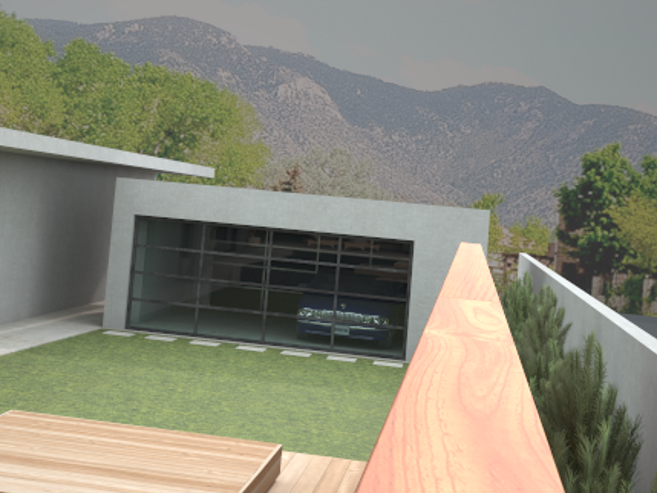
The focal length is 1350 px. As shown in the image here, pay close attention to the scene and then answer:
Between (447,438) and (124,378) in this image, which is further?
(124,378)

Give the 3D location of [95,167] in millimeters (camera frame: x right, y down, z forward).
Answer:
(-5011, -1673, 28912)

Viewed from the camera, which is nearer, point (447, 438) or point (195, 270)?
point (447, 438)

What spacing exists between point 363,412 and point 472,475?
54.9 ft

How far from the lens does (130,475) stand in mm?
8158

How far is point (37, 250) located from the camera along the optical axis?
83.6 feet

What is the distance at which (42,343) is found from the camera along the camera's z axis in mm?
21455

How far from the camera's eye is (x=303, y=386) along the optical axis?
64.6ft

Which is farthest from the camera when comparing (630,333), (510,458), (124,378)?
(124,378)

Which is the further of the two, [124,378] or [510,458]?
[124,378]

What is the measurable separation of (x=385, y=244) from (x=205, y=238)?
3.26 m

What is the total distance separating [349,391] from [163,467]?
1134 cm

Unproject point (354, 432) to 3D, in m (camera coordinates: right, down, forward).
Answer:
(0.27, 2.11, 16.02)

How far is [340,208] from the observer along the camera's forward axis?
965 inches

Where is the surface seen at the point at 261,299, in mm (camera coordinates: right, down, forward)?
(-1235, 948, 24857)

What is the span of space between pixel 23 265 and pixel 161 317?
2716mm

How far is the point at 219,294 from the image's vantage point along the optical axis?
24.9 meters

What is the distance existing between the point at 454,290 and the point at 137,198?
70.7ft

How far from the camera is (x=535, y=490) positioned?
1.06 meters

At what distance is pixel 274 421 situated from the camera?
16.2 meters

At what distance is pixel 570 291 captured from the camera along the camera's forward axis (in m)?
18.4

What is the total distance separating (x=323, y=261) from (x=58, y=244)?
224 inches

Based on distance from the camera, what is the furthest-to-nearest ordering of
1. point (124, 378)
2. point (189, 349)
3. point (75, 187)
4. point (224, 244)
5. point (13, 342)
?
point (75, 187)
point (224, 244)
point (189, 349)
point (13, 342)
point (124, 378)
